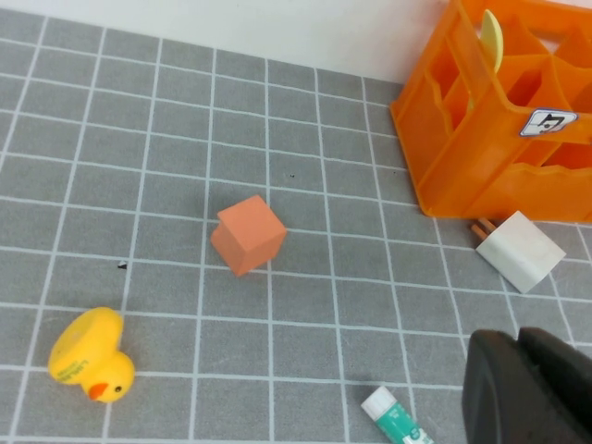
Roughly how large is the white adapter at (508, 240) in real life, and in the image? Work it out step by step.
True size: about 6.4 cm
Opposite edges: (485, 219), (546, 275)
Size in pixels = sqrt((546 - 485)^2 + (275 - 219)^2) = 83 px
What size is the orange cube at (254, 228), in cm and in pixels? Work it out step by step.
True size: about 4.9 cm
Opposite edges: (220, 254), (274, 214)
Size in pixels = sqrt((274 - 220)^2 + (254 - 214)^2) = 67 px
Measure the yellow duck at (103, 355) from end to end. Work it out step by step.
True size: about 4.7 cm
Opposite edges: (62, 333), (134, 372)
Size in pixels = sqrt((134 - 62)^2 + (372 - 333)^2) = 82 px
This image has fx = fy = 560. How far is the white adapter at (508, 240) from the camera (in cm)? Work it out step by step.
Depth = focal length * true size / size in pixels = 560 * 6.4 / 83 = 43.2 cm
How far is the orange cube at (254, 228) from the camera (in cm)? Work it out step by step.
Depth = focal length * true size / size in pixels = 560 * 4.9 / 67 = 41.0 cm
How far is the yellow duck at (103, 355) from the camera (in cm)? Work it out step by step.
Depth = focal length * true size / size in pixels = 560 * 4.7 / 82 = 32.1 cm
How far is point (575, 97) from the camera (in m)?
0.454
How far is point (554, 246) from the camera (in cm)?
45.7
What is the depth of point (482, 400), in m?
0.100
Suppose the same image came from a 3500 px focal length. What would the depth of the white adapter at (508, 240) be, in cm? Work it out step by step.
Depth = focal length * true size / size in pixels = 3500 * 6.4 / 83 = 269.9 cm
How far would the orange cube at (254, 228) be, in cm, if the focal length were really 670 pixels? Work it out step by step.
Depth = focal length * true size / size in pixels = 670 * 4.9 / 67 = 49.0 cm
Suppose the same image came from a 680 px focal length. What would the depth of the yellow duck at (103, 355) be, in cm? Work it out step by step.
Depth = focal length * true size / size in pixels = 680 * 4.7 / 82 = 39.0 cm
